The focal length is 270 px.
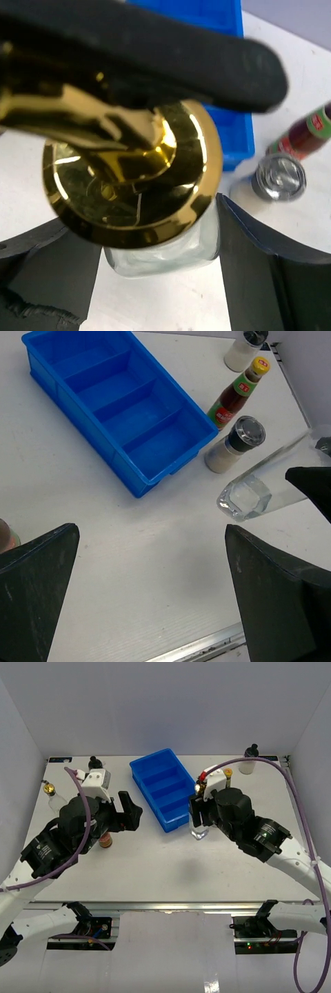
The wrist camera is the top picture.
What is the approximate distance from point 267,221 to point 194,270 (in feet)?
0.469

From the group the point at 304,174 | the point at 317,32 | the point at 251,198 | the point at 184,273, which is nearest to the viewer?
the point at 304,174

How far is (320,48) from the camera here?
556mm

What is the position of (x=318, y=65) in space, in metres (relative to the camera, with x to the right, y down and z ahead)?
(0.314, -0.205, 0.541)

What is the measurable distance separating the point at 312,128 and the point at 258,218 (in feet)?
0.558

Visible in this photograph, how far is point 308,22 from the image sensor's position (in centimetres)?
53.1

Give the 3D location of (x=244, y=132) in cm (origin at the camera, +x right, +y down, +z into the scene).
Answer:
(12.0, -5.1, 40.8)

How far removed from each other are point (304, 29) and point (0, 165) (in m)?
0.628

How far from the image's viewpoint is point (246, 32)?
1.830 feet

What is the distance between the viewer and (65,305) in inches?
3.55

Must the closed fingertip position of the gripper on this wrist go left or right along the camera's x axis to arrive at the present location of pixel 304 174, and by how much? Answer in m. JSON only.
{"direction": "right", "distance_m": 0.173}

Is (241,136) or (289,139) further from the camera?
(241,136)

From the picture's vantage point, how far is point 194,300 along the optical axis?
395 millimetres

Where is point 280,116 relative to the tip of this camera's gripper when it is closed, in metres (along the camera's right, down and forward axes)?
(0.217, -0.111, 0.350)

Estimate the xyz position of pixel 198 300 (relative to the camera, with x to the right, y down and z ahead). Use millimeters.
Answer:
(50, 201, 395)

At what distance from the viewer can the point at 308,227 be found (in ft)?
1.434

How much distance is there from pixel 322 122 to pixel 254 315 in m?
0.324

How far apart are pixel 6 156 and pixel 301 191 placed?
1.465 ft

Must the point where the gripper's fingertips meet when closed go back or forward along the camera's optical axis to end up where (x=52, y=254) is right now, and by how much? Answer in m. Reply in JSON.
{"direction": "back", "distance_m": 0.069}

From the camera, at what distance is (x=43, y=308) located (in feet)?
0.248

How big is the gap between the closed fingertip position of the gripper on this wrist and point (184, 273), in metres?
0.296

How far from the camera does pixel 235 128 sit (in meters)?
0.460

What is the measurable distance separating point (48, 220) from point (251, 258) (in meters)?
0.406

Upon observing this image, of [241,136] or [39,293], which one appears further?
[241,136]

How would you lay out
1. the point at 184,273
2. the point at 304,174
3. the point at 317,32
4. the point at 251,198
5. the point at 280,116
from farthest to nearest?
the point at 317,32 → the point at 280,116 → the point at 184,273 → the point at 251,198 → the point at 304,174

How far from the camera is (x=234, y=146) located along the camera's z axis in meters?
0.461

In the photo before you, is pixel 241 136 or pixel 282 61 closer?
pixel 241 136
